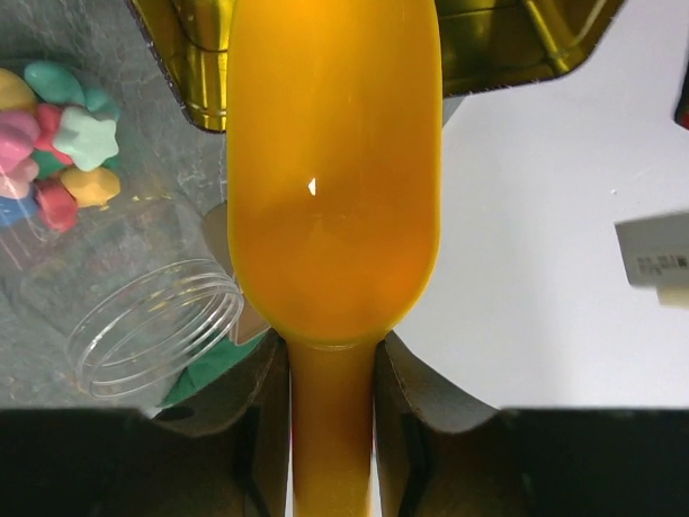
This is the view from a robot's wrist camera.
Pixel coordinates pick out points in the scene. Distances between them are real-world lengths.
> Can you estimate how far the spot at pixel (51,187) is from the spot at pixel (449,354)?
Somewhere around 59.6 cm.
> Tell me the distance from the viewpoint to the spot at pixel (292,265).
I'd say 10.9 cm.
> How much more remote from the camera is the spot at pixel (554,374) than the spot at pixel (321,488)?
45.9 cm.
